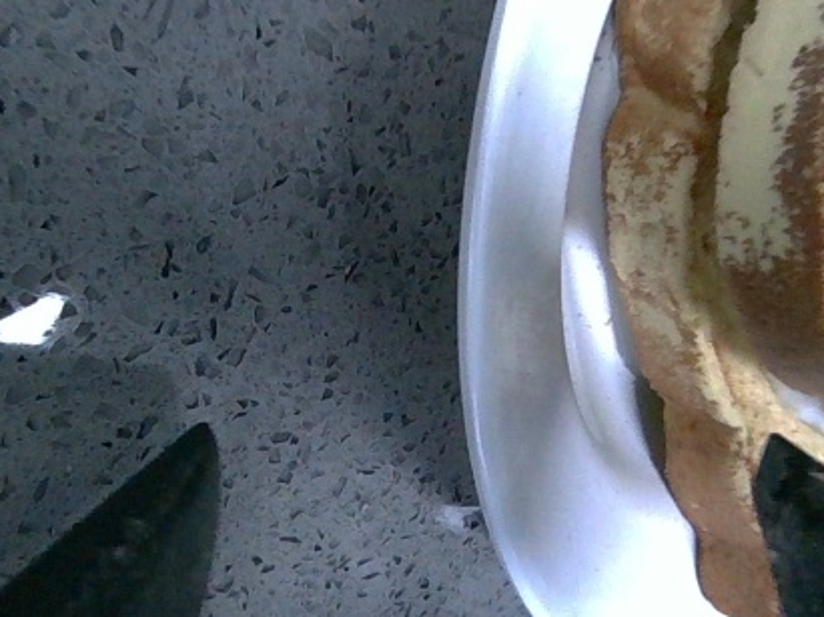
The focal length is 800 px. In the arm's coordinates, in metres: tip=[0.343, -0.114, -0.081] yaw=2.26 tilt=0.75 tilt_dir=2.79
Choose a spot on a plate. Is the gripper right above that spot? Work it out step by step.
Plate: pixel (590, 531)
Spot straight below the gripper: (478, 480)
Gap right in the image ~ 0.030 m
Gap up in the image ~ -0.017 m
Image right, in the arm's axes = (cos(yaw), sin(yaw)) = (cos(2.26), sin(2.26)) = (-0.636, 0.772)
Image up, in the arm's axes = (-sin(yaw), cos(yaw)) = (-0.772, -0.636)
Move = gap right * image right + gap up * image up = 0.030 * (-0.636, 0.772) + (-0.017) * (-0.772, -0.636) = (-0.006, 0.034) m
Goal = tip + move = (0.343, -0.114) + (-0.006, 0.034) = (0.337, -0.080) m
Distance to move = sqrt((-0.006)**2 + 0.034**2) = 0.035 m
Lined up (within 0.02 m)? 0.035 >= 0.02, so no
